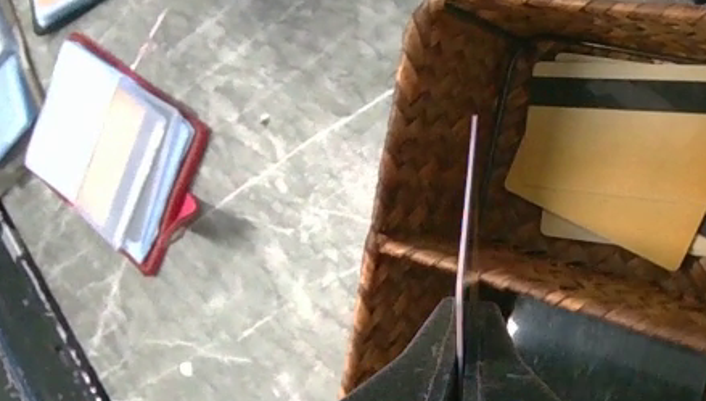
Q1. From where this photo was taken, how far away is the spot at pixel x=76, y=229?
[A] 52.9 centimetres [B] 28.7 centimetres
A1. [A] 52.9 centimetres

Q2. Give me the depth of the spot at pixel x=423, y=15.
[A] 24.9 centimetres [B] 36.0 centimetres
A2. [A] 24.9 centimetres

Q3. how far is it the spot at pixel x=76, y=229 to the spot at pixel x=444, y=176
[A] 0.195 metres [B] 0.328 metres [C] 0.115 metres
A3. [B] 0.328 metres

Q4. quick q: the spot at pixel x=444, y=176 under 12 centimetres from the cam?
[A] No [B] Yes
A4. [A] No

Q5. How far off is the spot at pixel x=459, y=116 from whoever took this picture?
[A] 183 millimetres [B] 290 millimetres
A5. [B] 290 millimetres

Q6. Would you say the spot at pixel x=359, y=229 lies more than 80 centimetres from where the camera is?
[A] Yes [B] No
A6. [B] No

